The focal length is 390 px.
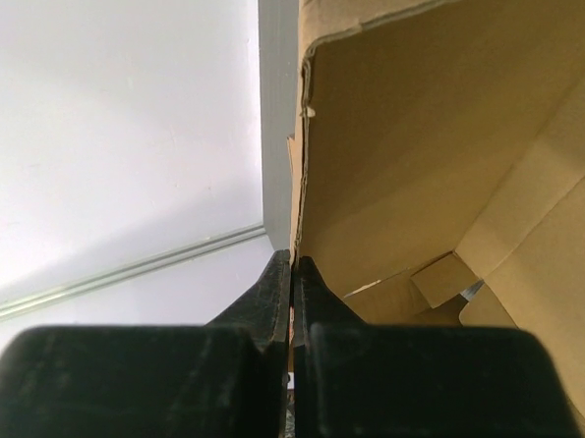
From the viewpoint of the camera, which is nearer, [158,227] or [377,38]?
[377,38]

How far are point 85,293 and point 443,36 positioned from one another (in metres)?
1.000

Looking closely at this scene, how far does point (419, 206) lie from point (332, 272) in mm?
55

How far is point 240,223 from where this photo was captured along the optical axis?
3.208ft

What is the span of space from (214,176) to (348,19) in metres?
0.732

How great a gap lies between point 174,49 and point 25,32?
0.573 ft

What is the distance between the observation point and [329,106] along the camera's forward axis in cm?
10.3

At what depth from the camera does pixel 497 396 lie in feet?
0.101

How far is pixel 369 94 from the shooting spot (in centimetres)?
10.6

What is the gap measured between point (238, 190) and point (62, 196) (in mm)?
338

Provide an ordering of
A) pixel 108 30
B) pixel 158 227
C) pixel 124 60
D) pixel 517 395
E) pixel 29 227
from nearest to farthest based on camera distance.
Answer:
1. pixel 517 395
2. pixel 108 30
3. pixel 124 60
4. pixel 29 227
5. pixel 158 227

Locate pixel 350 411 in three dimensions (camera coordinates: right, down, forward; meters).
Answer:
(0.005, 0.015, 0.030)

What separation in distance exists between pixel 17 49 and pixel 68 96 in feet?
0.268

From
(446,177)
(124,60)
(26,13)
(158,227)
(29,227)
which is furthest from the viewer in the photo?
(158,227)

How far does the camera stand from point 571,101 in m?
0.161

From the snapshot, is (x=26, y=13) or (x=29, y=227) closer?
(x=26, y=13)

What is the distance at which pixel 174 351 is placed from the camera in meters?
0.034

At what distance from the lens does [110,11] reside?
0.474m

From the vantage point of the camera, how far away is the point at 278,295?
0.101 meters

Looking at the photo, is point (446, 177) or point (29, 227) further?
point (29, 227)

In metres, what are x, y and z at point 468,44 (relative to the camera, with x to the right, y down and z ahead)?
(0.050, -0.050, 0.107)

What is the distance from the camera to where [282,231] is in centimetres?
79.0

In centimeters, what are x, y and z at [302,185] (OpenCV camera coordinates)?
(0.3, -1.1, 12.1)
